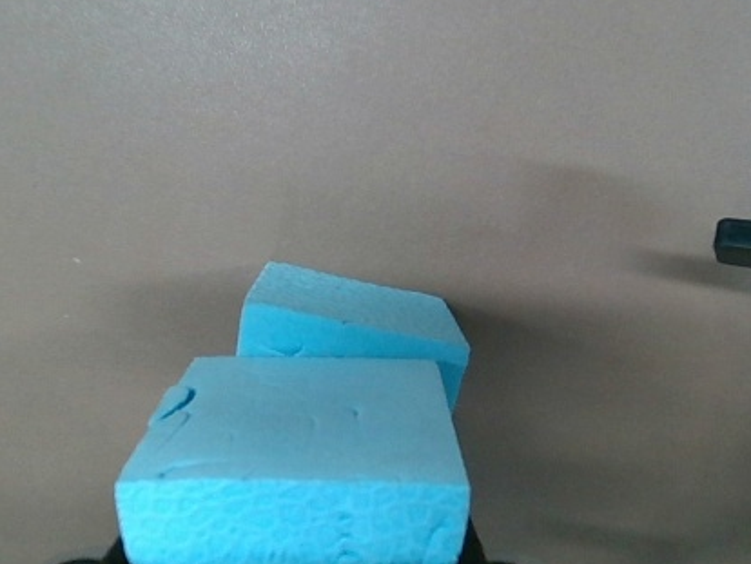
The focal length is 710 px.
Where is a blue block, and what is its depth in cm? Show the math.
Pixel: (296, 495)
Edges: (118, 516), (467, 516)
Size in the image = 467 - 118 = 349 px
True size ≈ 5.9 cm
Distance = focal length * true size / size in the image = 710 * 5.9 / 349 = 12.0 cm
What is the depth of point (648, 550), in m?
0.249
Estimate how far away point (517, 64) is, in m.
0.222
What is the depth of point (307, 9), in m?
0.218
